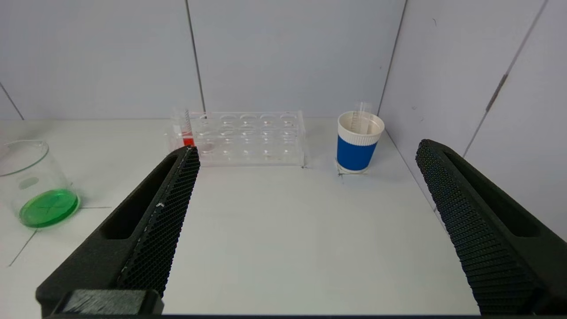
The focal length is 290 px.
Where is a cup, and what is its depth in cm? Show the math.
Position in the image: (355, 144)
Edge pixels: (337, 141), (376, 142)
Size in pixels = √((376 - 337)² + (142 - 141)²) = 39 px
Actual size ≈ 6.3 cm
Depth = focal length × actual size / size in pixels = 290 × 6.3 / 39 = 46.8 cm
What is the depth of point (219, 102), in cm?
63.6
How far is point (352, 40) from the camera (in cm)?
56.6
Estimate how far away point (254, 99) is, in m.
0.64
